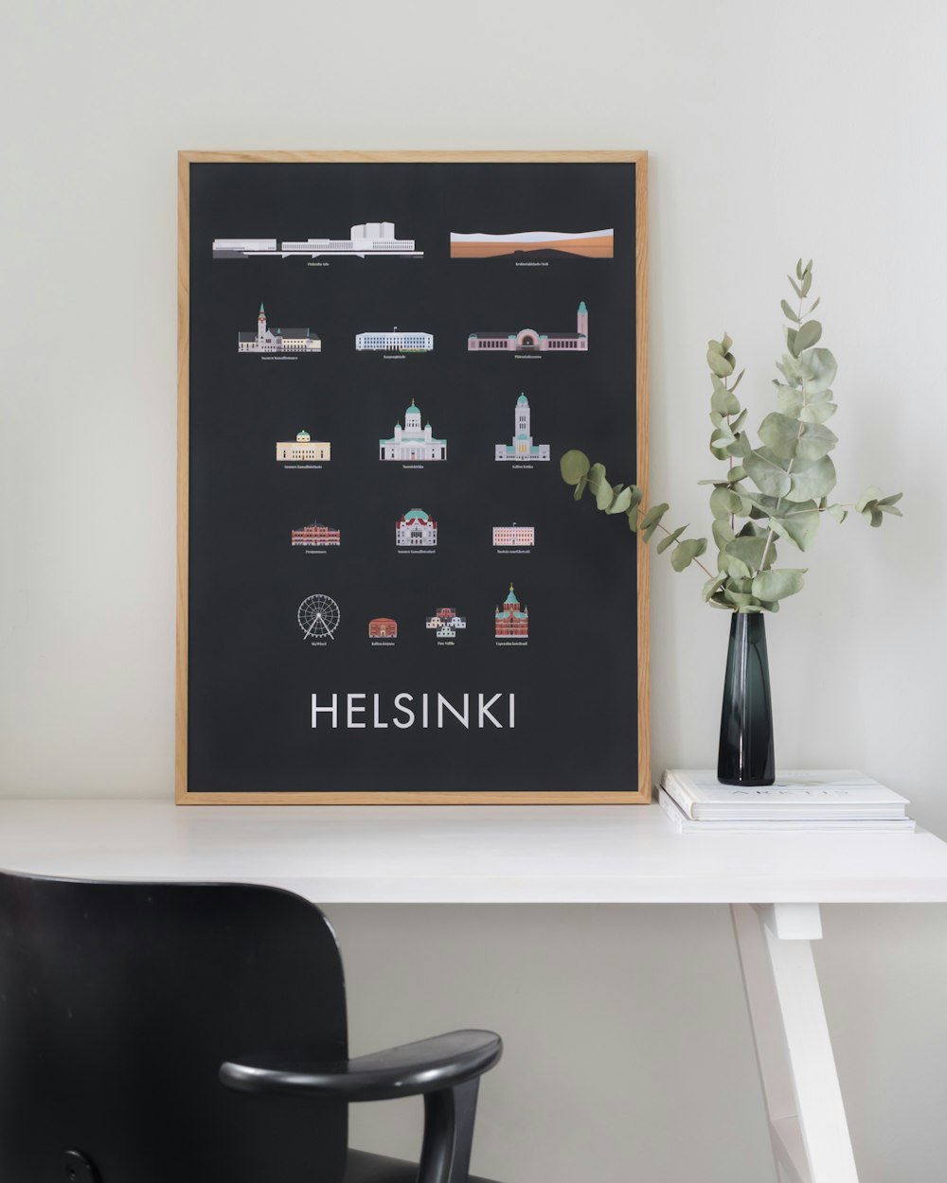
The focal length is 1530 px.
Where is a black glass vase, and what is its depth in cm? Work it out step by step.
Location: (746, 706)
Endpoints: (746, 785), (747, 611)
Span in the image = sqrt((747 - 746)**2 + (785 - 611)**2) = 174 px
Real span ~ 18.4 cm
Depth = focal length * real span / span in the image = 1530 * 18.4 / 174 = 161.8 cm
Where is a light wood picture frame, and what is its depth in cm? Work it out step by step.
Location: (421, 502)
Endpoints: (407, 151), (412, 800)
Span in the image = sqrt((412 - 407)**2 + (800 - 151)**2) = 649 px
Real span ~ 73.1 cm
Depth = focal length * real span / span in the image = 1530 * 73.1 / 649 = 172.3 cm
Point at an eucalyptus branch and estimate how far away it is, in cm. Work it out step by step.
Location: (756, 472)
Endpoints: (704, 597), (810, 261)
Span in the image = sqrt((810 - 704)**2 + (597 - 261)**2) = 352 px
Real span ~ 37.2 cm
Depth = focal length * real span / span in the image = 1530 * 37.2 / 352 = 161.7 cm
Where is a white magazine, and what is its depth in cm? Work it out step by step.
Location: (784, 796)
Endpoints: (663, 786), (907, 801)
Span in the image = sqrt((907 - 663)**2 + (801 - 786)**2) = 244 px
Real span ~ 25.3 cm
Depth = focal length * real span / span in the image = 1530 * 25.3 / 244 = 158.6 cm
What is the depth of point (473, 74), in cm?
172.9
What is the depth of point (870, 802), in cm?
156.6
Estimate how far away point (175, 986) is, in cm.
114.4
